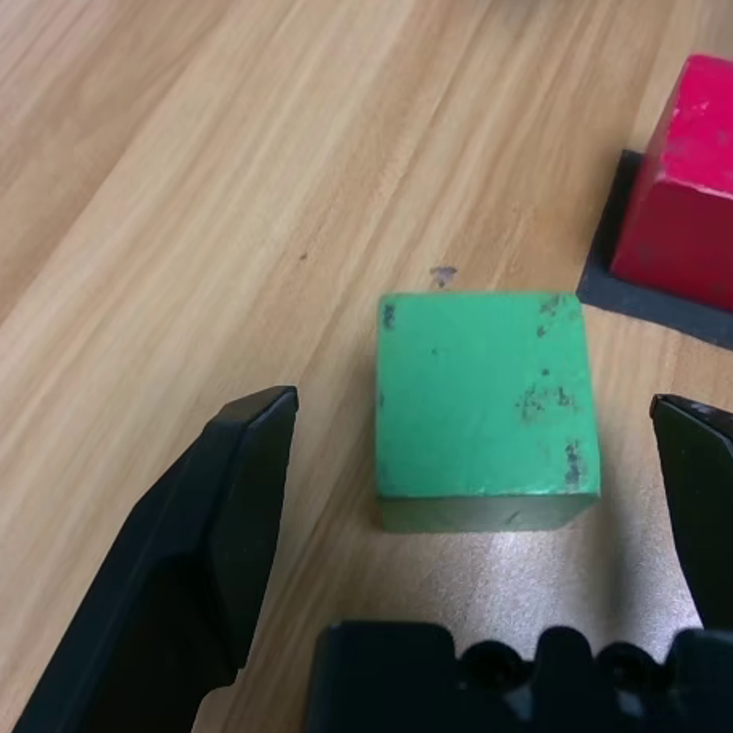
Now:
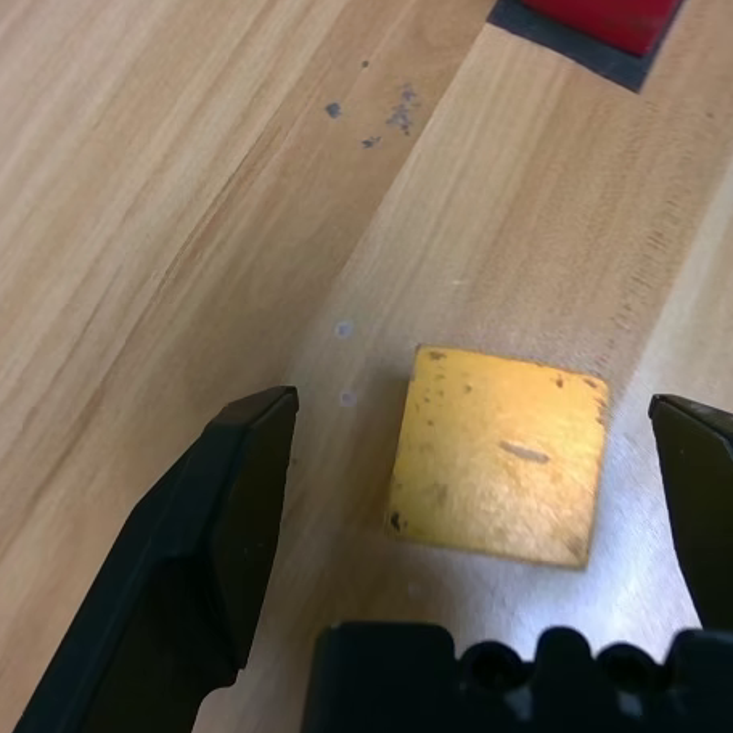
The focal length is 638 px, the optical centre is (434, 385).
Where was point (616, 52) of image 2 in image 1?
[724, 314]
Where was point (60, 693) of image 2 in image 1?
on the gripper
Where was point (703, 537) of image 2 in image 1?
on the gripper
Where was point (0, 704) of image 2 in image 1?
out of view
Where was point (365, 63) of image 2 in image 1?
hidden
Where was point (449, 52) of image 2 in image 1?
hidden
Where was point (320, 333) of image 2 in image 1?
hidden
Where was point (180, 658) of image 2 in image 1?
on the gripper
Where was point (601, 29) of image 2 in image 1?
[707, 298]
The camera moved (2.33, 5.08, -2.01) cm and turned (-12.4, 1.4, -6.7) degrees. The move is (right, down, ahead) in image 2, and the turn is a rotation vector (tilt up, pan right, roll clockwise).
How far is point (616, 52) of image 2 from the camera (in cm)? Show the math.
Same point in image 1: (724, 314)
Lens distortion: small
Without the rotation = (724, 314) rotated by (12.4, -1.4, 6.7) degrees = (732, 206)
Parallax in y = 206 − 52 = 154 px
Pixels from centre = 206 − 385 = -179 px
Depth = (focal length × move down − pixels from centre × move ahead) / parallax = (638 × 5.08 − (-179) × (-2.01)) / 154 = (3241.04 − 359.79) / 154 = 2881.25 / 154 = 18.7 cm
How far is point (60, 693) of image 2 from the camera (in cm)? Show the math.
Same point in image 1: it moves with the camera, so can't triangulate
Depth ≈ 6.0 cm
